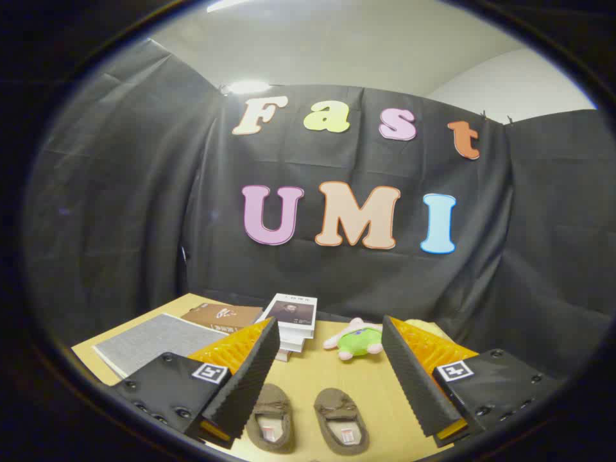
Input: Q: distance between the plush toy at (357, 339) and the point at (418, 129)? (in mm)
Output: about 1115 mm
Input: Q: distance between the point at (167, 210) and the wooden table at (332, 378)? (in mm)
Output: about 1106 mm
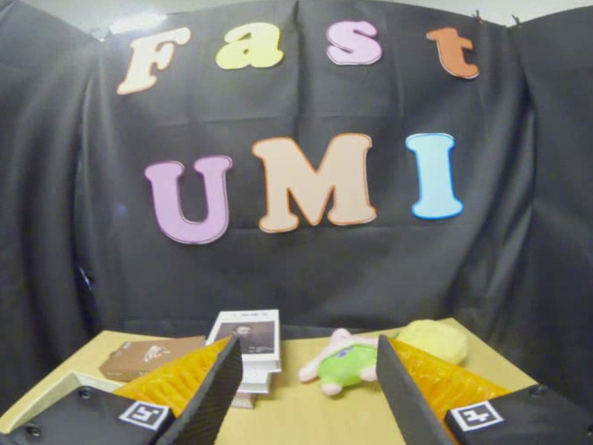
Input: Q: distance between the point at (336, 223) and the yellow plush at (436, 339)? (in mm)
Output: about 501 mm
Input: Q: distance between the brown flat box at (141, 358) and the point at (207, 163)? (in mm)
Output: about 685 mm
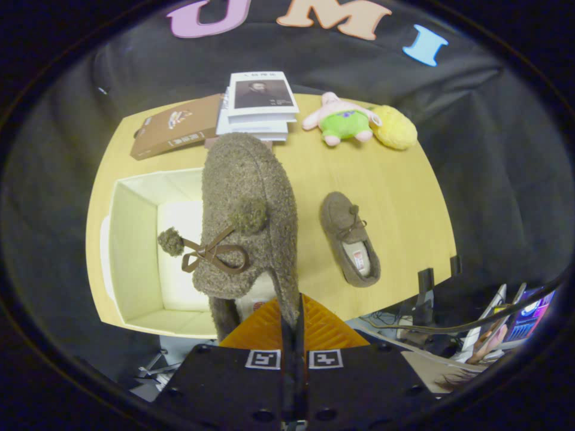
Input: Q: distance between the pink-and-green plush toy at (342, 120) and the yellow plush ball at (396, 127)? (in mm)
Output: about 197 mm
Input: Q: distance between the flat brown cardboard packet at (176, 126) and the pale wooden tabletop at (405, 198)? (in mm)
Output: about 675 mm
